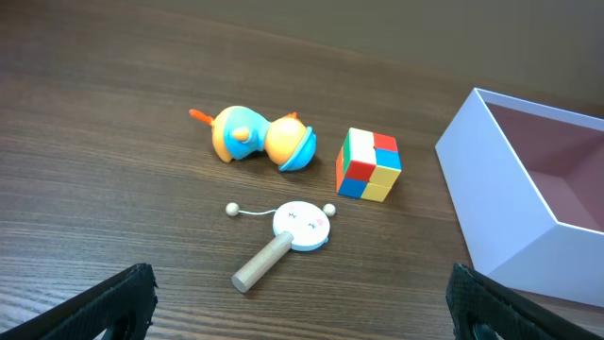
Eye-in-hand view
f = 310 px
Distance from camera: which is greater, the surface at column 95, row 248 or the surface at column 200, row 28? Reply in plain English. Comparing the surface at column 200, row 28 and the surface at column 95, row 248, the more distant object is the surface at column 200, row 28.
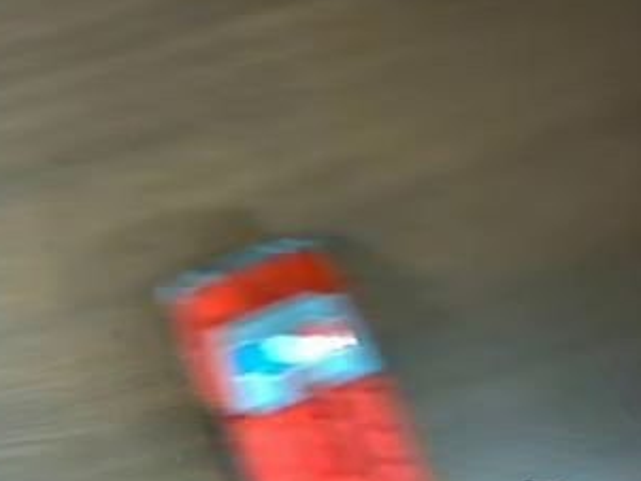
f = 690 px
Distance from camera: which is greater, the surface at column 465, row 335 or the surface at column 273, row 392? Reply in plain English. Comparing the surface at column 273, row 392 and the surface at column 465, row 335, the more distant object is the surface at column 465, row 335.
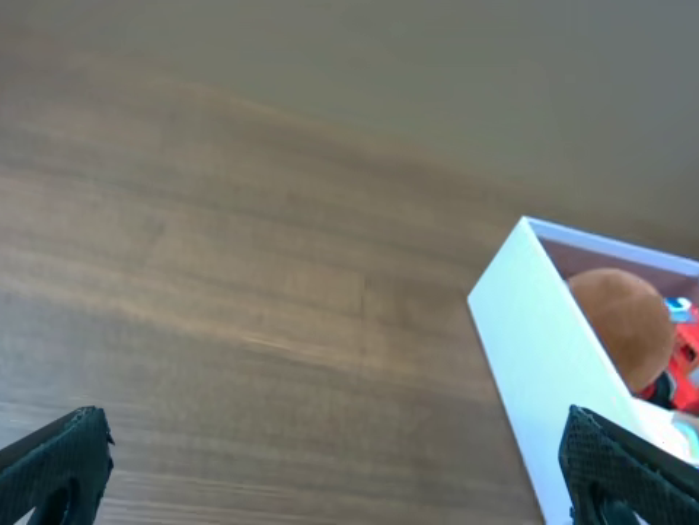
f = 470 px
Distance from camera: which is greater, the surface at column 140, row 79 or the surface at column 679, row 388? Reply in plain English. Comparing the surface at column 679, row 388 and the surface at column 140, row 79, the more distant object is the surface at column 140, row 79.
